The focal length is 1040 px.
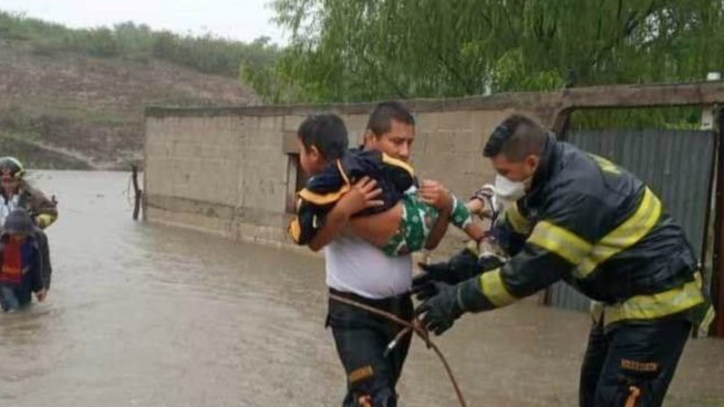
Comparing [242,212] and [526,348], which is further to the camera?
[242,212]

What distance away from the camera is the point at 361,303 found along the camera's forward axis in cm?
428

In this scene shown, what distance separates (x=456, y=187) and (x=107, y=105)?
3784 centimetres

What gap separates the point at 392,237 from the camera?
13.9 feet

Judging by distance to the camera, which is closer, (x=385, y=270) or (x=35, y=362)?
(x=385, y=270)

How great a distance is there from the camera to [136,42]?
196 ft

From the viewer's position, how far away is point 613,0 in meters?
14.2

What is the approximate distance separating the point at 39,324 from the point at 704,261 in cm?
582

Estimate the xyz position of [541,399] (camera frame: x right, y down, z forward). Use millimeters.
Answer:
(1196, 1306, 6860)

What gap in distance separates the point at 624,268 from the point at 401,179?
0.96m

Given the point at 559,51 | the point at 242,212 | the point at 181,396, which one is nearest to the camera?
the point at 181,396

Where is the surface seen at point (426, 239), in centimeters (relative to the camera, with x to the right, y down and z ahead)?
(27, 15, 436)

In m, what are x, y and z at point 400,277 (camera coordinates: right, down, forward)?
(0.16, 0.31, 4.34)

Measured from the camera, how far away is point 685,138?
30.2ft

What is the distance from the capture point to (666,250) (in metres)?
3.94

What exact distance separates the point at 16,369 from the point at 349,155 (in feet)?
13.7

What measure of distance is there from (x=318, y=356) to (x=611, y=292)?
14.6ft

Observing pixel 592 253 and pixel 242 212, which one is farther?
pixel 242 212

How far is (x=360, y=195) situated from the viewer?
407 centimetres

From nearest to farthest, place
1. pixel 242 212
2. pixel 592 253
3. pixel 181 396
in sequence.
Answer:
pixel 592 253, pixel 181 396, pixel 242 212

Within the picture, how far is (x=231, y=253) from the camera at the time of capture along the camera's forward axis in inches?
612

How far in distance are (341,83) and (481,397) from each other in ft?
38.6

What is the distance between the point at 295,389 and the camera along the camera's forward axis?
276 inches
